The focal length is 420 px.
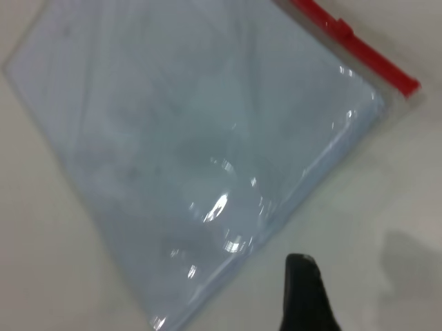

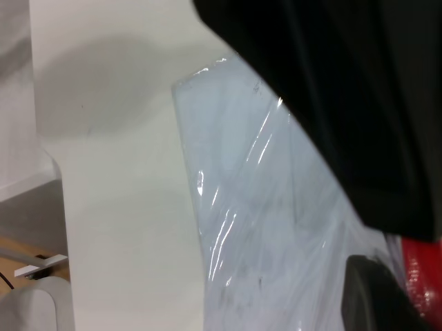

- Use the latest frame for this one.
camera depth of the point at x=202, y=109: 38 centimeters
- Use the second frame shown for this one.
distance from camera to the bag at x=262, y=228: 32 centimeters
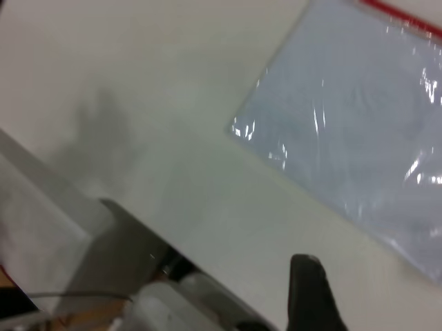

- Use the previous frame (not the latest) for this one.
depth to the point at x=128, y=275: 34 centimeters
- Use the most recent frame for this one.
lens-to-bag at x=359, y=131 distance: 49 centimeters
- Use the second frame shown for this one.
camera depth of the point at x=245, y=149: 35 centimeters
